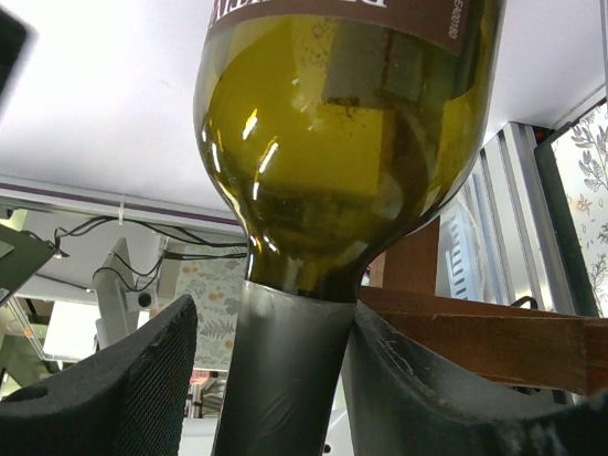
Depth-wise, the point at column 98, row 378 or the rack at column 504, row 342: which comes first? Tell me briefly.

It looks like the point at column 98, row 378 is nearer.

how far apart the point at column 519, row 82 and the rack at column 504, row 342
Report lengths in inches. No need to be exact. Tell me briefly.

~16 inches

Tell me which of the point at column 519, row 82 and the point at column 461, row 122 sits nearer to the lens. Tell me briefly.

I'd say the point at column 461, row 122.

what is distance of the point at column 571, row 149 to the camera
Report lengths in inches. No need to be exact. Tell me briefly.

It's roughly 17 inches from the lens.

Is distance camera to the point at column 172, row 451 smaller than 9 inches?

Yes.

how far the point at column 98, row 378 from the point at column 571, row 149
Report lengths in inches. No need to be exact. Tell me briefly.

Approximately 17 inches.

Say the depth of the point at column 297, row 269. Report lengths in inches. No need to be exact. Tell me briefly.

About 4 inches from the camera.

